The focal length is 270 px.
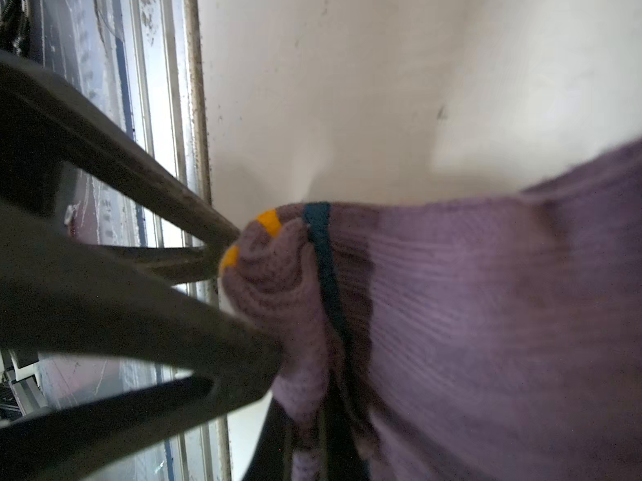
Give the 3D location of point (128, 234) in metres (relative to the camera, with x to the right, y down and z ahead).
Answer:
(-0.128, -0.004, 0.174)

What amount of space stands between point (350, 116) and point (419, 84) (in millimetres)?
20

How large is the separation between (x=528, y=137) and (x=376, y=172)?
0.04 metres

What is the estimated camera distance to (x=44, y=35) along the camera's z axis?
200 millimetres

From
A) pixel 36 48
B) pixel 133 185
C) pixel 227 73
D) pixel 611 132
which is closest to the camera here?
pixel 611 132

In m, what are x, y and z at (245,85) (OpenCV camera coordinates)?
(-0.030, -0.057, 0.104)

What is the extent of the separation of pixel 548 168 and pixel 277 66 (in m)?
0.08

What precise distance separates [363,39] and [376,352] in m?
0.08

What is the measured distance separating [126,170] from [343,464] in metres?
0.09

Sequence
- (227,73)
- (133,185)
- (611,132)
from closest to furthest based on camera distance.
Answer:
1. (611,132)
2. (133,185)
3. (227,73)

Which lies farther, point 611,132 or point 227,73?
point 227,73

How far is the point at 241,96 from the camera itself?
107 millimetres

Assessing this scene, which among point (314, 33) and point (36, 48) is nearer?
point (314, 33)

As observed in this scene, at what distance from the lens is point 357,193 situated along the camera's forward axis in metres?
0.09

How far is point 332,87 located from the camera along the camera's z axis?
3.33 inches

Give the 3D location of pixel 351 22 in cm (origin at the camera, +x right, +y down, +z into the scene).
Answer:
(0.9, -5.9, 7.8)

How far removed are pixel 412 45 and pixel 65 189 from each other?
0.11 meters

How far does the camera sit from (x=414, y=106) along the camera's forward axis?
7.3 cm

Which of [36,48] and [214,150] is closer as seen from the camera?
[214,150]

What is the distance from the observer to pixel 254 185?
11.0cm

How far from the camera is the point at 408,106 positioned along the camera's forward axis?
0.243 feet

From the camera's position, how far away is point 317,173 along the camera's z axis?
9.3 cm

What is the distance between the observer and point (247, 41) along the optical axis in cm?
10.0
